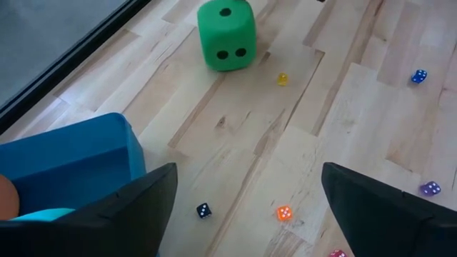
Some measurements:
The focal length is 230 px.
### In OpenGL-style texture coordinates with v = 0 at the bottom of the image, which has the smaller v, the orange die near (x=284, y=210) or the bright green die near (x=226, y=15)?
1. the bright green die
2. the orange die
2.

### If the screen darkens row by row starting at the bottom, which of the bright green die near (x=226, y=15) or the orange die near (x=284, y=210) goes dark first?
1. the orange die
2. the bright green die
1.

